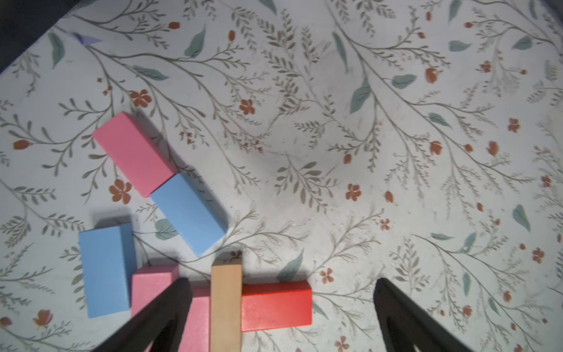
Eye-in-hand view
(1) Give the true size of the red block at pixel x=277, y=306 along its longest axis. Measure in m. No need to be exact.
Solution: Probably 0.06 meters.
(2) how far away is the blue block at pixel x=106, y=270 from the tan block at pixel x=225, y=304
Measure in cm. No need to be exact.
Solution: Roughly 9 centimeters in a straight line.
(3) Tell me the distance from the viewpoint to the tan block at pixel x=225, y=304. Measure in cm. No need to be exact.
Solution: Approximately 16 centimeters.
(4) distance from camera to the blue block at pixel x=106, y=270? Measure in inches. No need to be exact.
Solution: About 6 inches from the camera.
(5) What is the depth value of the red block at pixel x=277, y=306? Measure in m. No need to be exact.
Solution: Its depth is about 0.17 meters.
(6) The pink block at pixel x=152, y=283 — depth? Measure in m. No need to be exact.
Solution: Roughly 0.15 meters.
